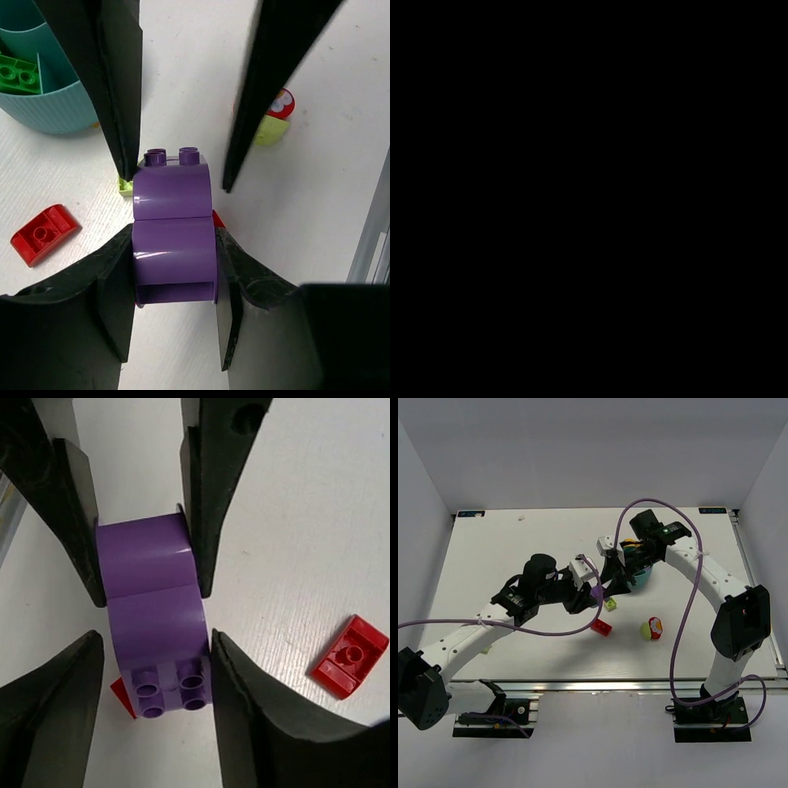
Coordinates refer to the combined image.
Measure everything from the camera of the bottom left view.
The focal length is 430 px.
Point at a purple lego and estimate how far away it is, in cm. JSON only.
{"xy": [152, 610], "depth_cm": 14.5}
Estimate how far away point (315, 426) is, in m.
0.396
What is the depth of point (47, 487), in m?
0.118
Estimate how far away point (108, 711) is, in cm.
34.1
